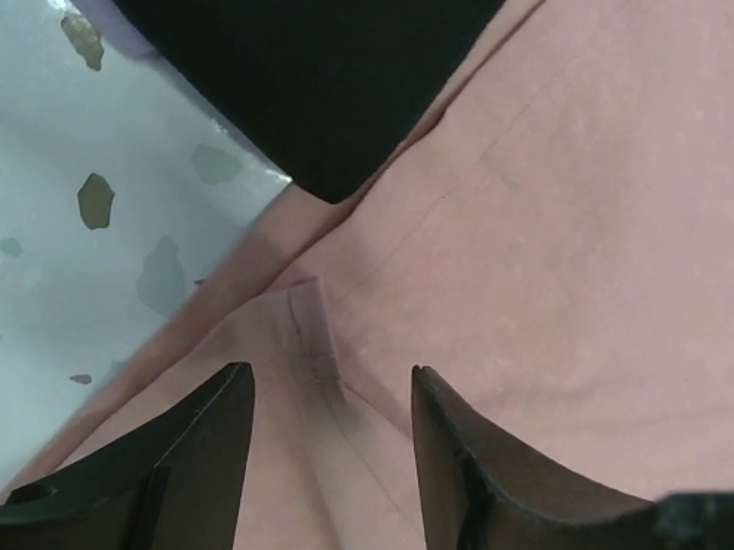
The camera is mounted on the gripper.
which is nearer, the spot at (154, 444) or the spot at (319, 291)
Answer:
The spot at (154, 444).
which is nearer, the spot at (719, 206) or the spot at (196, 498)
Answer:
The spot at (196, 498).
which is nearer, the spot at (712, 347) or the spot at (282, 98)
Answer:
The spot at (282, 98).
What's the depth to the spot at (278, 131)?
Answer:
Estimated at 128 millimeters.
Taking depth into account, what's the distance between the spot at (282, 98) and the spot at (196, 498)?
Answer:
I get 82 millimeters.
